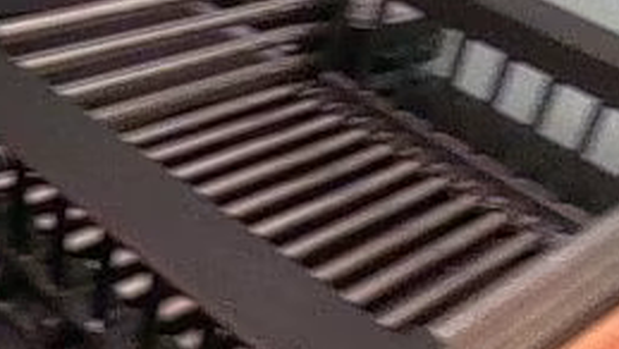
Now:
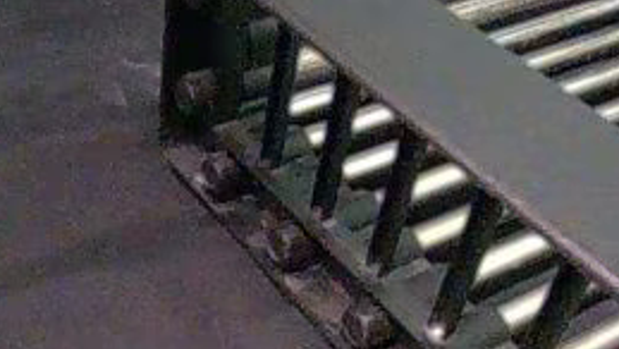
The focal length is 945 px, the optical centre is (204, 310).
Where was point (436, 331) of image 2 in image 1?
[95, 324]
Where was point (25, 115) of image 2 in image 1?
out of view
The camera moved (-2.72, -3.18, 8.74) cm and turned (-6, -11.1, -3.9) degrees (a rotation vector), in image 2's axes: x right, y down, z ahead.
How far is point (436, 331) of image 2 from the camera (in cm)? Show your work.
In image 1: (95, 324)
Lens distortion: small
Corrected for the turn = (95, 324) rotated by (6, 11.1, 3.9) degrees = (281, 223)
Shift in x = 281 - 436 = -155 px
Pixels from centre = 281 - 204 = 77 px
Depth = (focal length × move right - pixels from centre × move ahead) / shift = (945 × (-2.72) - 77 × 8.74) / (-155) = (-2570.4 - 672.98) / (-155) = -3243.38 / (-155) = 20.9 cm
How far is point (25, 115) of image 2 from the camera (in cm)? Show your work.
In image 1: out of view, so can't triangulate
Depth by eye ≈ 29.2 cm
